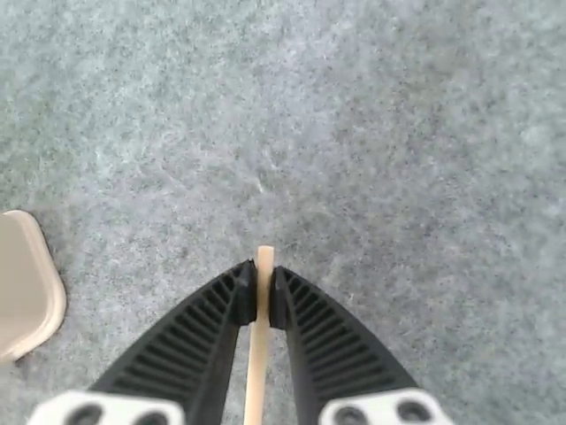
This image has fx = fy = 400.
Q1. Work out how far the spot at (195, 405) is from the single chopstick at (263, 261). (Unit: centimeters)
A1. 6.6

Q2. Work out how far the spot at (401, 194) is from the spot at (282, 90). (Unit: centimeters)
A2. 7.3

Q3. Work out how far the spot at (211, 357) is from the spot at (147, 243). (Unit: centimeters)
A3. 12.6

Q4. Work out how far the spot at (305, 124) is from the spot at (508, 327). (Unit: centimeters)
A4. 11.6

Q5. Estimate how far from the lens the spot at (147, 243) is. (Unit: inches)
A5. 8.1

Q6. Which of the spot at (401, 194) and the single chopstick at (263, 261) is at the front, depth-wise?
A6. single chopstick at (263, 261)

